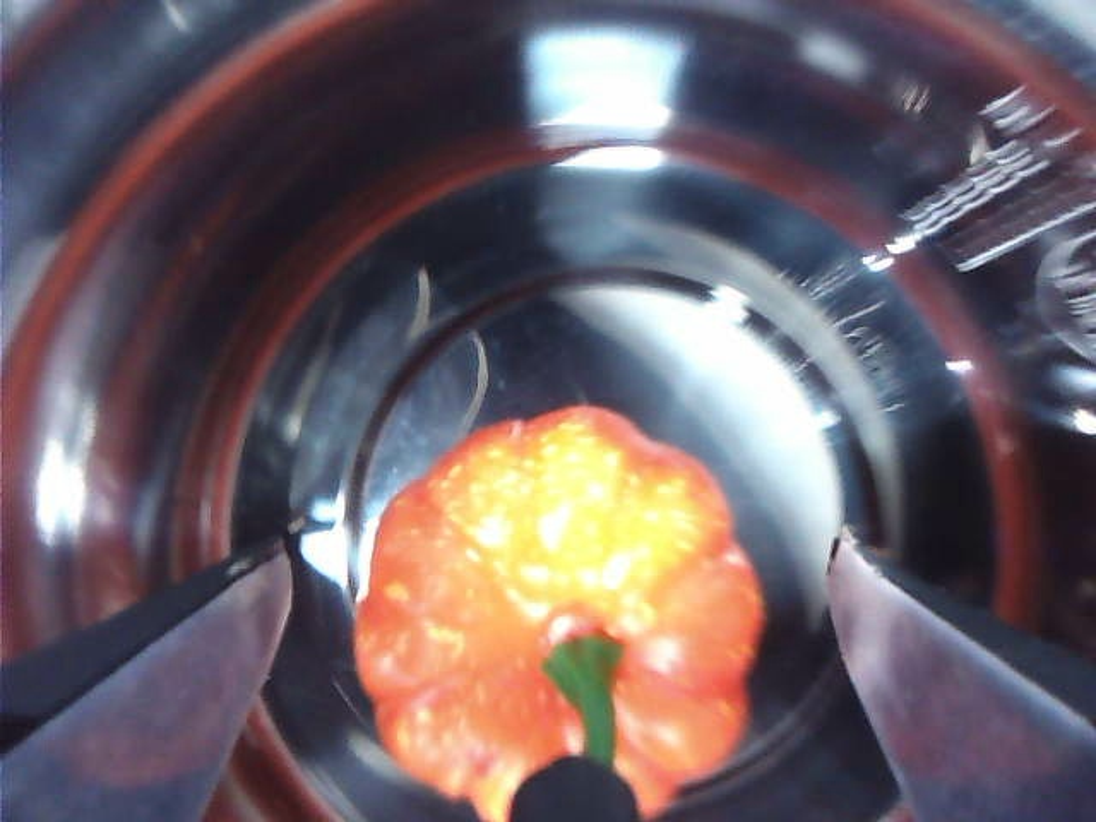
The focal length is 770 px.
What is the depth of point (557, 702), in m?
0.129
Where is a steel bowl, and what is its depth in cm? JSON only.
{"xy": [720, 204], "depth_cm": 19.1}
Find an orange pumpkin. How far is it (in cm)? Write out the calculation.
Location: (559, 583)
Opposite edges: (357, 623), (760, 600)
Size in pixels = √((760 − 357)² + (623 − 600)²) = 404 px
Real size ≈ 7.2 cm
Distance = focal length × real size / size in pixels = 770 × 7.2 / 404 = 13.7 cm
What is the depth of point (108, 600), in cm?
14.2
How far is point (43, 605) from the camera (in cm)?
12.8
